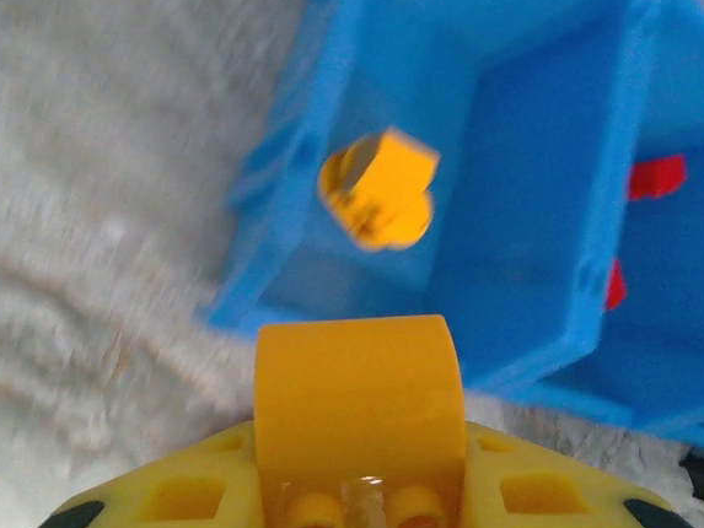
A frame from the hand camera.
Tell which is farther away: the yellow-orange brick seen at <359, 399> or pixel <660, 291>. -> pixel <660, 291>
If I'm looking through this camera, how far away is pixel <402, 260>, in cm? Just the number. -> 30.4
Tell me the depth offset from pixel <364, 461> to pixel <118, 165>. Measure in cm. Just the number. -> 16.6
Pixel <441, 493> further away than pixel <16, 59>? Reply YES or NO. -> NO
Report the depth value at pixel <237, 373>. Measure in cm. Just the number. -> 26.0
dist the yellow-orange brick seen at <359, 399> to pixel <16, 59>, in cm? Just the number. -> 23.9
